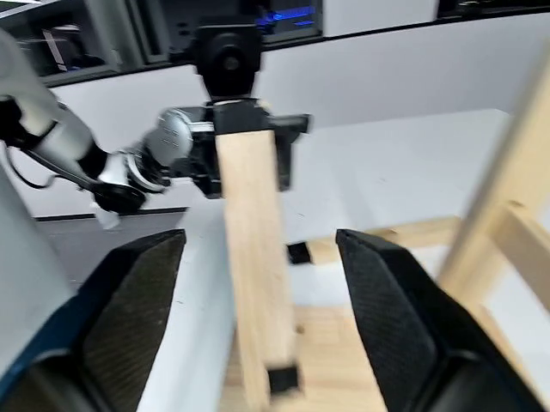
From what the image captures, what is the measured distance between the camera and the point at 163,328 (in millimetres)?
83

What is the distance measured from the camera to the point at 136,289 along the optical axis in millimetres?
68

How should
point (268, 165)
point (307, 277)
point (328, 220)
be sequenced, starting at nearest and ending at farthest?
point (268, 165) < point (307, 277) < point (328, 220)

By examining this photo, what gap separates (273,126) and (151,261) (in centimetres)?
12.6

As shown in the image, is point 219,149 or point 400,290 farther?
point 219,149

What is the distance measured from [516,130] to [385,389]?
0.168 metres

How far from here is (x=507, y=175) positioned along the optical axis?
15.6 cm

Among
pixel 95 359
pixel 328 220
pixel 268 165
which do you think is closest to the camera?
pixel 95 359

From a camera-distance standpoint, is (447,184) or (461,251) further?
(447,184)

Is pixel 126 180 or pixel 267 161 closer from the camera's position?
pixel 267 161

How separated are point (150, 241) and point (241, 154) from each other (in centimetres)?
7.2

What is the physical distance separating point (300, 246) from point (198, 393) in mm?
206

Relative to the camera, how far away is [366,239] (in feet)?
0.284

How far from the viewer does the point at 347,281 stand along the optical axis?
0.095 meters

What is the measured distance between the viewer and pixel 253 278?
13.5 cm

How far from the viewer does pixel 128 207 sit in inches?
13.82

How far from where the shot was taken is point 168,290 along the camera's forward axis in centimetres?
8.6

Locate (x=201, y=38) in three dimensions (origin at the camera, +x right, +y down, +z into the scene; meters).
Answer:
(-0.036, -0.101, 0.143)

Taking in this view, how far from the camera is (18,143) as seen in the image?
27.5 cm

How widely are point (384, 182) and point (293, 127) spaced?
0.371 metres

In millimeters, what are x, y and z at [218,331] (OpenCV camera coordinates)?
(-52, 118, 279)

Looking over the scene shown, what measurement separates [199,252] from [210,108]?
0.860 feet

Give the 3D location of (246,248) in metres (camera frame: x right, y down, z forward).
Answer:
(-0.011, 0.014, 0.134)
